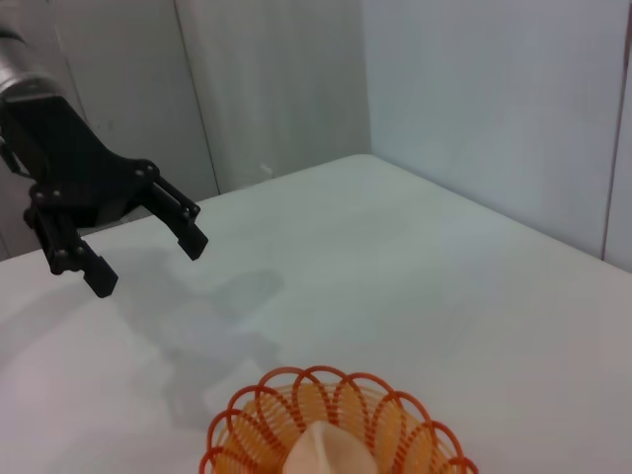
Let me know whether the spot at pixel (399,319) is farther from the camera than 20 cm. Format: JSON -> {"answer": true}
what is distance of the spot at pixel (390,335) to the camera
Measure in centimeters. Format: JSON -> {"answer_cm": 51.5}
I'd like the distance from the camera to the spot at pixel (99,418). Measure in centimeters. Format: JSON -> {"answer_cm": 45.9}
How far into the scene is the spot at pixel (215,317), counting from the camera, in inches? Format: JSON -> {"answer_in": 22.1}
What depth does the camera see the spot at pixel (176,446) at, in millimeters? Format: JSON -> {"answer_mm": 427}
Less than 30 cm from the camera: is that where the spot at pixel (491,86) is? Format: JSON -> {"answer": false}
